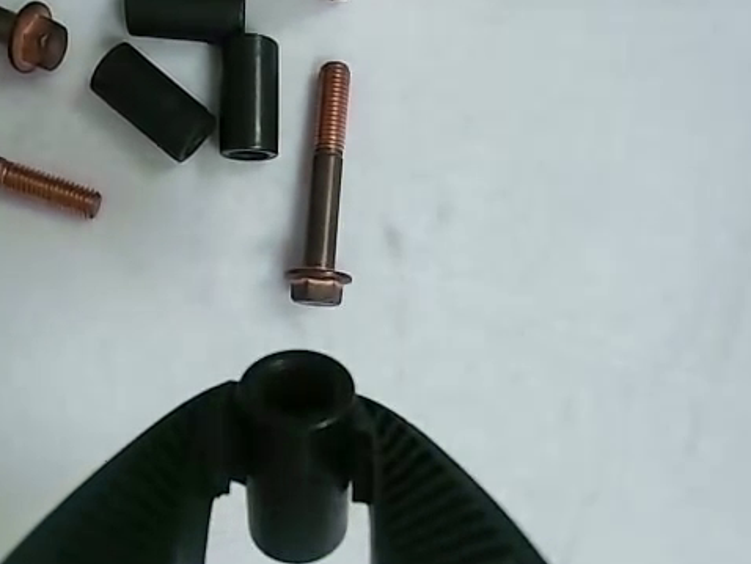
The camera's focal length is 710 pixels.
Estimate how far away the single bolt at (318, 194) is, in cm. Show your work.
Physical size ≈ 6.9 cm
Opposite edges: (318, 84), (318, 305)
Apparent size = 305 - 84 = 221 px
Depth = focal length × physical size / apparent size = 710 × 6.9 / 221 = 22.2 cm
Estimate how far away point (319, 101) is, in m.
0.22
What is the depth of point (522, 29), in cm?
22.6
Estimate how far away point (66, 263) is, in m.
0.22
